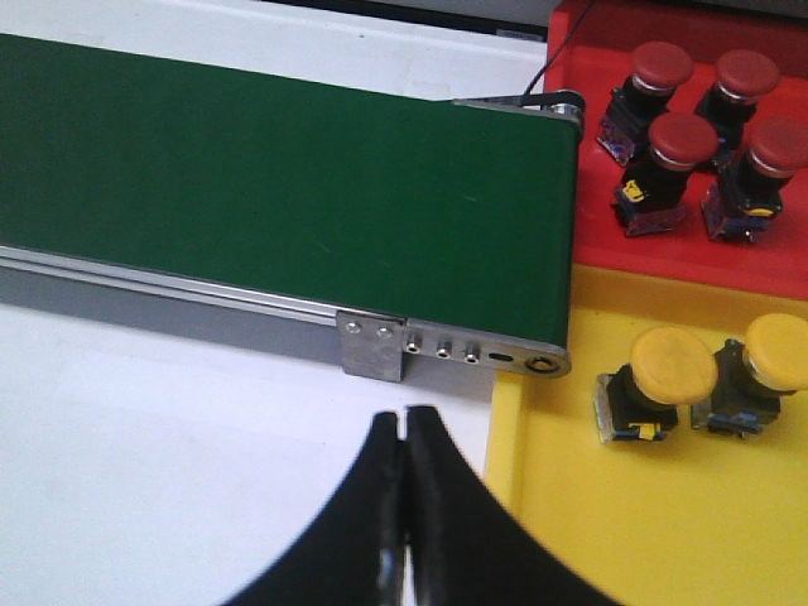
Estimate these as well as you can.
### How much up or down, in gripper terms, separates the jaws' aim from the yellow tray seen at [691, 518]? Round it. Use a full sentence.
The vertical component of the yellow tray seen at [691, 518]'s offset from the gripper axis, in the wrist image, is 6 inches down.

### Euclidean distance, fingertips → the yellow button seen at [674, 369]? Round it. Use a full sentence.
The separation between the fingertips and the yellow button seen at [674, 369] measures 8 inches.

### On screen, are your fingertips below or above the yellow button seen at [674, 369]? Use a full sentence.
In the image, the fingertips are below the yellow button seen at [674, 369].

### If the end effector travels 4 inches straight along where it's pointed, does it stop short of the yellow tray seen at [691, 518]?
yes

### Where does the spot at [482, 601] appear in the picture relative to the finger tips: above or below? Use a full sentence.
The spot at [482, 601] appears below the finger tips in the picture.

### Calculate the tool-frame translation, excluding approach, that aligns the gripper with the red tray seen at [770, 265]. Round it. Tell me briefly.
It's 9 inches right and 2 inches down.

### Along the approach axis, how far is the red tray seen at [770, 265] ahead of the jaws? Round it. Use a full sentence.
Along where the gripper points, the separation between its tips and the red tray seen at [770, 265] is 11 inches.

